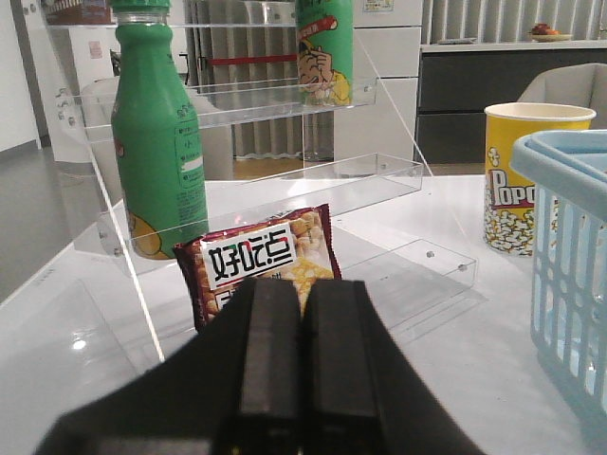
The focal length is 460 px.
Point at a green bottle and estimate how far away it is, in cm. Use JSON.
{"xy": [156, 141], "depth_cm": 34.9}
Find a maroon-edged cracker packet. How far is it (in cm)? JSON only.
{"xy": [258, 265], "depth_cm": 37.0}
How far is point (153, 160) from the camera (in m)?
0.354
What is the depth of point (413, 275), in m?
0.556
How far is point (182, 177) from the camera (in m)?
0.366
